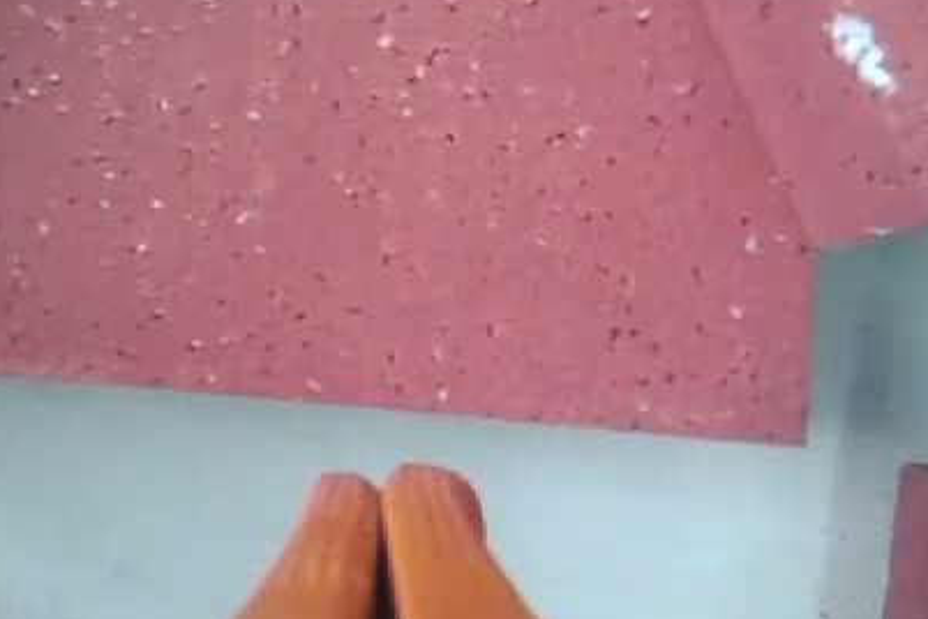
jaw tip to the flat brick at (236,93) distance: 9.7 cm
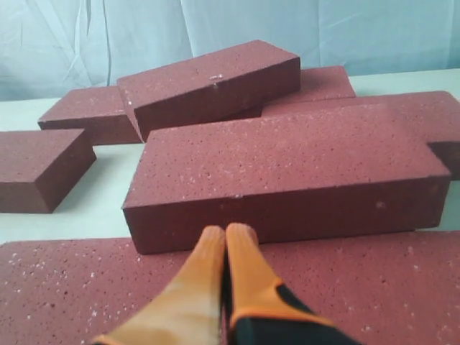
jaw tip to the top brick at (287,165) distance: 17.0 cm
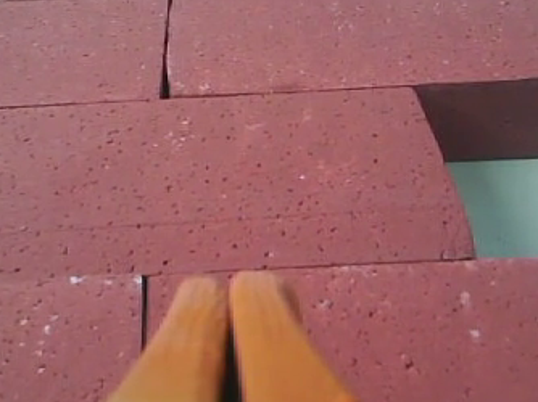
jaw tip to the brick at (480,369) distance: 16.3 cm
